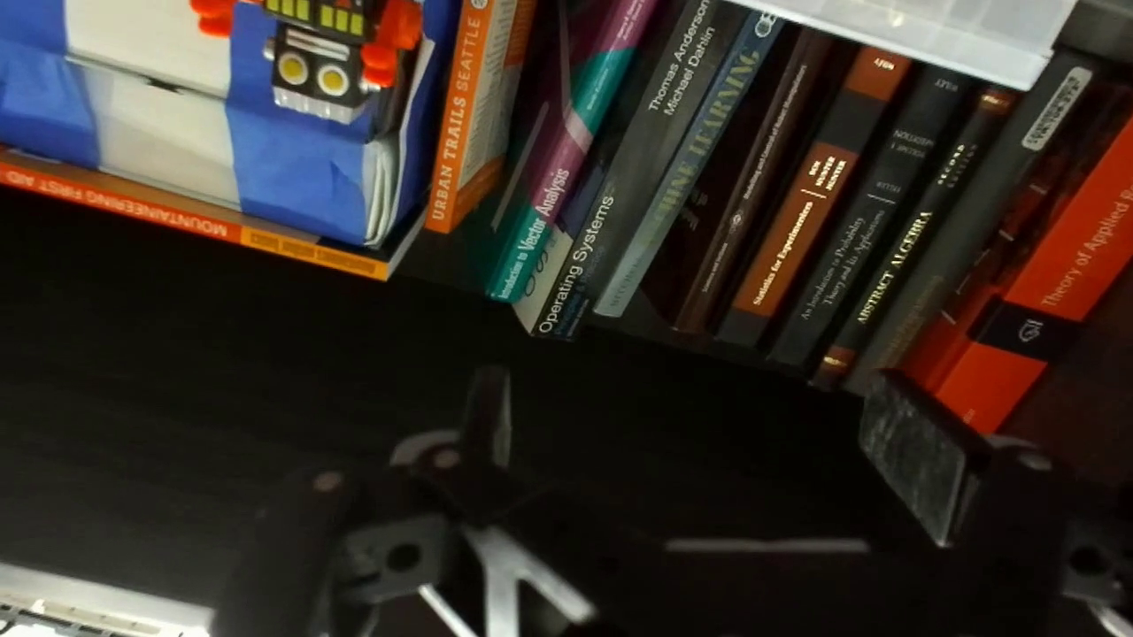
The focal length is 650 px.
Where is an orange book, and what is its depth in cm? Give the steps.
Pixel: (1044, 326)
Edges: (1029, 256), (1095, 304)
Size in pixels = √((1095 - 1029)² + (304 - 256)²) = 82 px
Actual size ≈ 4.7 cm
Depth = focal length · actual size / size in pixels = 650 · 4.7 / 82 = 37.3 cm
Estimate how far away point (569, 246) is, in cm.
38.5
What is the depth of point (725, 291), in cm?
43.2
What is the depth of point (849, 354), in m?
0.429
